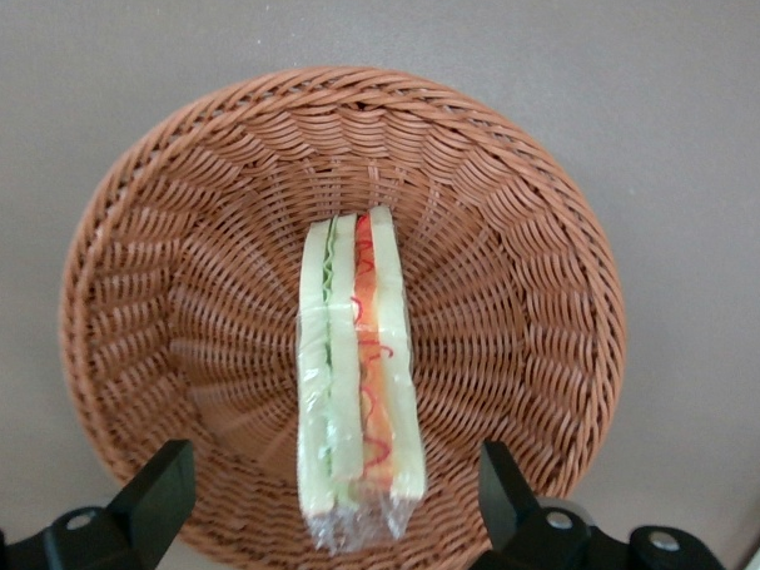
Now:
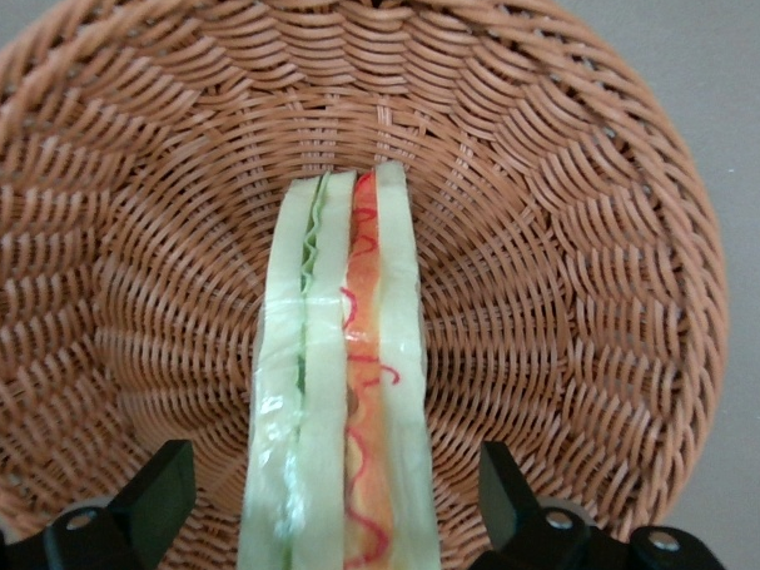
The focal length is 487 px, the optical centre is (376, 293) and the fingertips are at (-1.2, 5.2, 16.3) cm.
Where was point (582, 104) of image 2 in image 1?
[505, 164]
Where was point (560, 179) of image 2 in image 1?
[501, 210]
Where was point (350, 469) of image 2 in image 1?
[364, 411]
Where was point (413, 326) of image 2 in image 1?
[401, 319]
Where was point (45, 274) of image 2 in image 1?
[138, 303]
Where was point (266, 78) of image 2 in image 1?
[288, 154]
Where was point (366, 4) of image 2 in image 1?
[354, 109]
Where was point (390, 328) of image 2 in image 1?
[385, 321]
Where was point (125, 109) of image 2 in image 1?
[193, 184]
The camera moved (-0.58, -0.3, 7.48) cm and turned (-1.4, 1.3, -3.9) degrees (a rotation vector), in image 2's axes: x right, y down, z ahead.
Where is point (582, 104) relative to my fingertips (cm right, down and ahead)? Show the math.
Same point in image 1: (505, 164)
Lens distortion: small
Corrected for the turn = (505, 164) rotated by (1.4, -1.3, 3.9) degrees = (503, 161)
Shift in x = 503 − 582 = -79 px
Pixels from centre = 503 − 376 = 127 px
Depth = (focal length × move right − pixels from centre × move ahead) / shift = (487 × (-0.58) − 127 × 7.48) / (-79) = (-282.46 − 949.96) / (-79) = -1232.42 / (-79) = 15.6 cm
Right of the camera = (x − centre x) × depth / focal length = (582 − 376) × 15.6 / 487 = 6.6 cm
Down from the camera = (y − centre y) × depth / focal length = (104 − 293) × 15.6 / 487 = -6.1 cm
Offset = (right, down, depth) − fingertips = (6.6, -6.1, 15.6) − (-1.2, 5.2, 16.3) = (7.8, -11.3, -0.7) cm
Between the fingers? no
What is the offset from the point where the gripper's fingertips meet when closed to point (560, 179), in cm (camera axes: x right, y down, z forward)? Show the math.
Same point in image 1: (501, 210)
Lens distortion: small
Corrected for the turn = (501, 210) rotated by (1.4, -1.3, 3.9) degrees = (496, 207)
Shift in x = 496 − 560 = -64 px
Pixels from centre = 496 − 376 = 120 px
Depth = (focal length × move right − pixels from centre × move ahead) / shift = (487 × (-0.58) − 120 × 7.48) / (-64) = (-282.46 − 897.6) / (-64) = -1180.06 / (-64) = 18.4 cm
Right of the camera = (x − centre x) × depth / focal length = (560 − 376) × 18.4 / 487 = 7.0 cm
Down from the camera = (y − centre y) × depth / focal length = (179 − 293) × 18.4 / 487 = -4.3 cm
Offset = (right, down, depth) − fingertips = (7.0, -4.3, 18.4) − (-1.2, 5.2, 16.3) = (8.2, -9.5, 2.1) cm
Between the fingers? no
